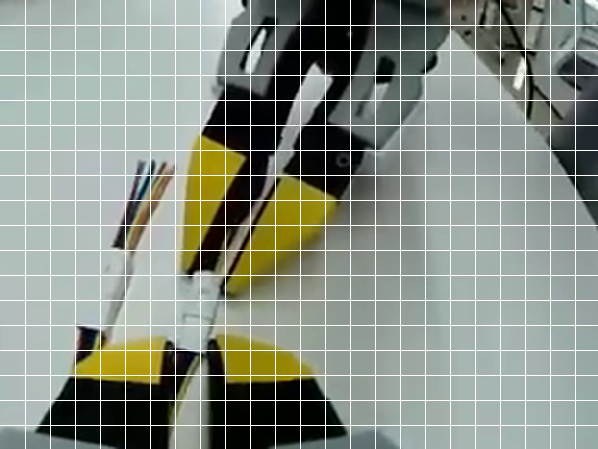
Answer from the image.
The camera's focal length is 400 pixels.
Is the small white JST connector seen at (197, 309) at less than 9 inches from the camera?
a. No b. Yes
b.
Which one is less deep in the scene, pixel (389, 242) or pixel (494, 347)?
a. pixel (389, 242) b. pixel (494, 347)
b.
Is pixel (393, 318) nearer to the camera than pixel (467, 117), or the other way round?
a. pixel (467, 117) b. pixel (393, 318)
b.
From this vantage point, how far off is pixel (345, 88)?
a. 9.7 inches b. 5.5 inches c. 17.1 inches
b.
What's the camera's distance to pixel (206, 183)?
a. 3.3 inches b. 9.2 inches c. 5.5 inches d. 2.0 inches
c.
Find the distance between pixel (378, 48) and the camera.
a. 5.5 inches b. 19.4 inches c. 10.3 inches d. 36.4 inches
a.
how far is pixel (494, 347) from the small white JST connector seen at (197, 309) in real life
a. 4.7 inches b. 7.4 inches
a.
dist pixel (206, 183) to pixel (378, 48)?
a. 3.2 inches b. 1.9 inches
a.
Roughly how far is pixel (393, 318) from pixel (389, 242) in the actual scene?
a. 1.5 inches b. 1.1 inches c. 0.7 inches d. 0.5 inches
a.
